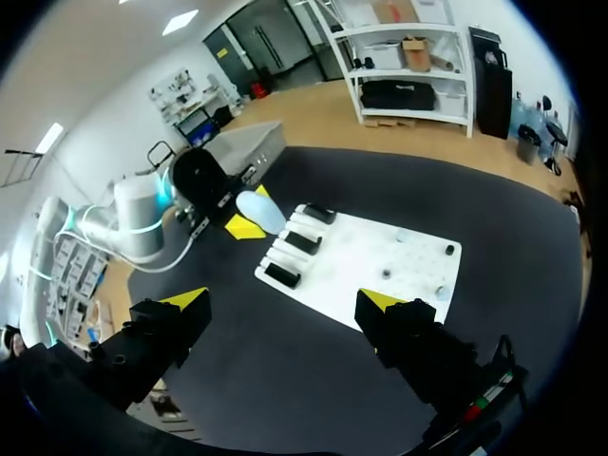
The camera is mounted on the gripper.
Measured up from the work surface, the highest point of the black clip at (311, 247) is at 2.8 cm.
